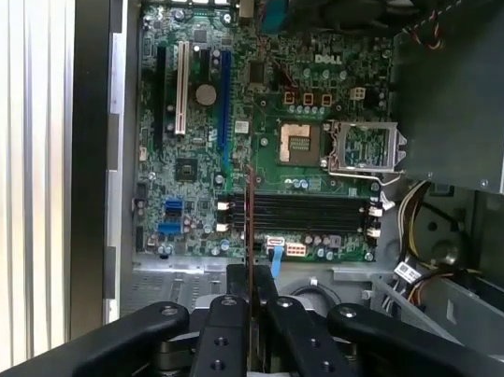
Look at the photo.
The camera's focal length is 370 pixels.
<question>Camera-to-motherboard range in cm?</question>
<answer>I'd estimate 35.8 centimeters.</answer>
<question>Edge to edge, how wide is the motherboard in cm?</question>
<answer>I'd put it at 24.3 centimeters.</answer>
